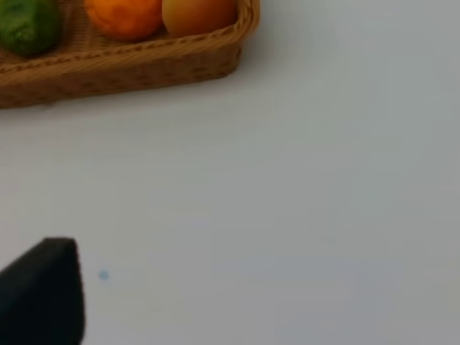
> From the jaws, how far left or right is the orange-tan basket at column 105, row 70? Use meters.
0.142 m left or so.
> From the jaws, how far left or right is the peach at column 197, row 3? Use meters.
0.069 m left or so.
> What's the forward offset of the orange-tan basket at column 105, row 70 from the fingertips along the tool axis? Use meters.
0.375 m forward.
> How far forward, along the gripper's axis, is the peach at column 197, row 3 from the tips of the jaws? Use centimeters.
41.5 cm more.
